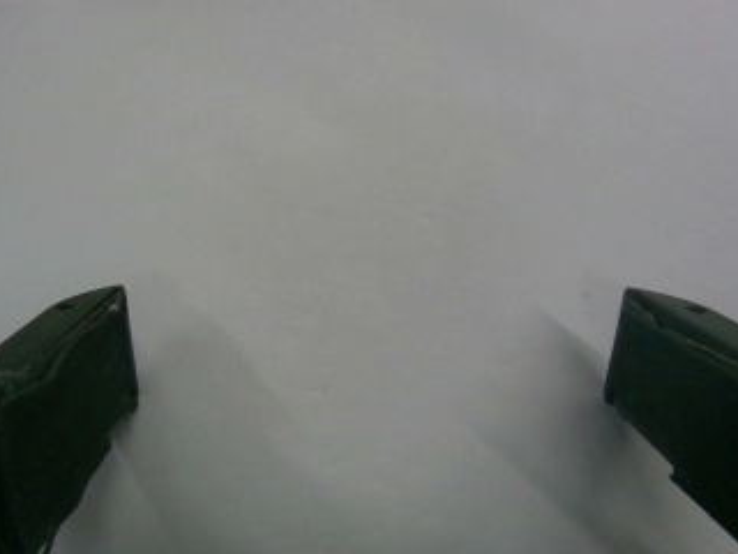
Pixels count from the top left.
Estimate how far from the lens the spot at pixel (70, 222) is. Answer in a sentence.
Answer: The scene depth at the spot at pixel (70, 222) is 11.1 centimetres.
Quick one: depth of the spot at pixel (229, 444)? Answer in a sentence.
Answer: Relative to the camera, the spot at pixel (229, 444) sits at a depth of 9.2 centimetres.
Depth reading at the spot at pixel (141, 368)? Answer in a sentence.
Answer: The distance between the lens and the spot at pixel (141, 368) is 9.7 centimetres.
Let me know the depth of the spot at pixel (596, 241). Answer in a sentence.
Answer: Along the camera's viewing axis, the spot at pixel (596, 241) is 12.1 centimetres out.
